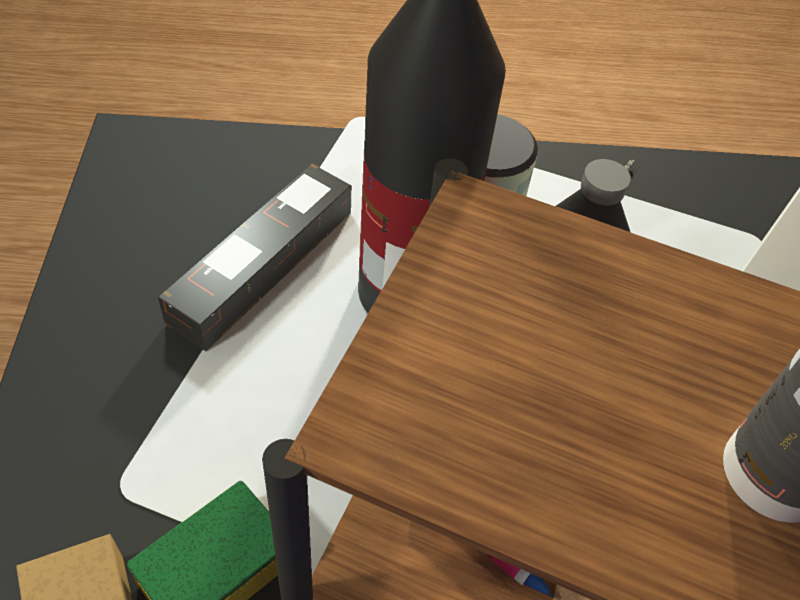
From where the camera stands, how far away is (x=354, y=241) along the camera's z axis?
751 millimetres

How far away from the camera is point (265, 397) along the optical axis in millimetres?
649

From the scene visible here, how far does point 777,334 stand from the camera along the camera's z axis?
449 millimetres

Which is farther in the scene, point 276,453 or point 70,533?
point 70,533

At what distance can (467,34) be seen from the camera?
0.50 metres

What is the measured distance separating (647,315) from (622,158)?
42.8 cm

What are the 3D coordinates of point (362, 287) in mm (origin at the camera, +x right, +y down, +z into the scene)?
(-31, -10, 692)

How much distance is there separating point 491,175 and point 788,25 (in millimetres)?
2179

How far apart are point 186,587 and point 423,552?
15.7 cm

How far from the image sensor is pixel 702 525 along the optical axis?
381mm

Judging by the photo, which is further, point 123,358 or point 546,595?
point 123,358

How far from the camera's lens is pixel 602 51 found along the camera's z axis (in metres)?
2.31

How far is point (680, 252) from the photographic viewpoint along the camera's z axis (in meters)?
0.48

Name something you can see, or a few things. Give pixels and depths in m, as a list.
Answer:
- box [255,257]: 0.685 m

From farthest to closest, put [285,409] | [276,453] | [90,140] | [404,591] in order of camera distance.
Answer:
[90,140] → [285,409] → [404,591] → [276,453]

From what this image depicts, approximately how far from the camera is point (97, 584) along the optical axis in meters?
0.52

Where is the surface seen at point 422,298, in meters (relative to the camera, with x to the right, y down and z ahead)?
(0.012, -0.001, 0.449)

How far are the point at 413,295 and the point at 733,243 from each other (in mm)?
449
